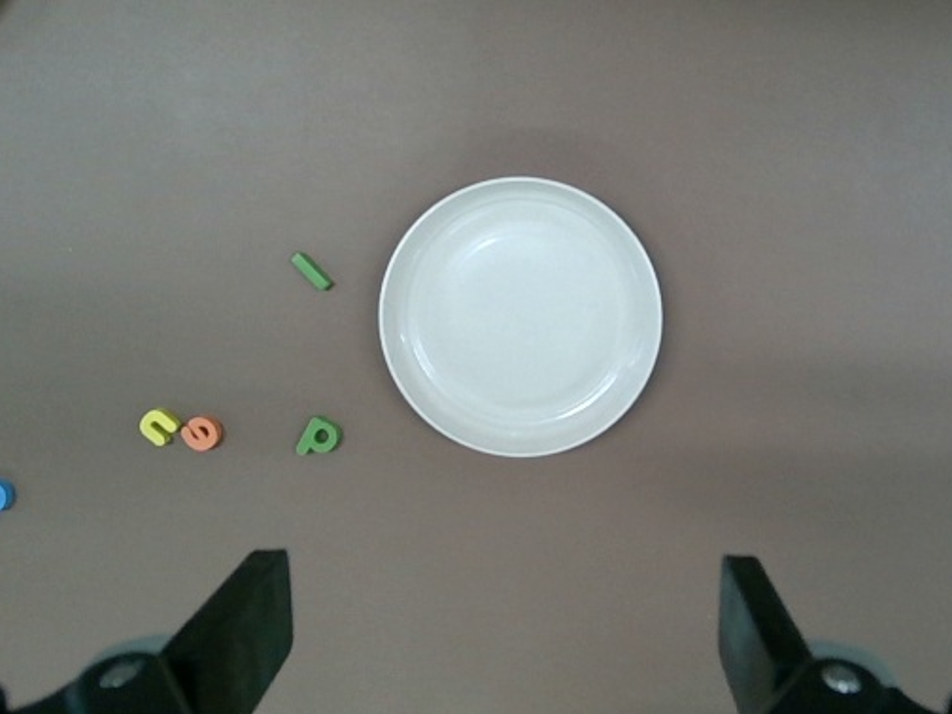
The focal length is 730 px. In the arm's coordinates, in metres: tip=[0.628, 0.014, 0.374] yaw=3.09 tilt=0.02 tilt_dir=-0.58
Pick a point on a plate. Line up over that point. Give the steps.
Plate: at (520, 301)
Spot straight below the gripper: (550, 333)
Offset right in the picture ~ -0.021 m
Offset up in the picture ~ 0.024 m
Picture right, in the arm's axes = (cos(yaw), sin(yaw)) = (cos(3.09), sin(3.09)) = (-0.999, 0.052)
Picture up, in the arm's axes = (-sin(yaw), cos(yaw)) = (-0.052, -0.999)
Move = offset right * picture right + offset up * picture up = -0.021 * (-0.999, 0.052) + 0.024 * (-0.052, -0.999) = (0.020, -0.025) m
New position = tip + move = (0.628, 0.014) + (0.020, -0.025) = (0.648, -0.011) m
Distance to move = sqrt(0.020**2 + (-0.025)**2) = 0.032 m
Lined up already (within 0.02 m)? 0.032 >= 0.02, so no
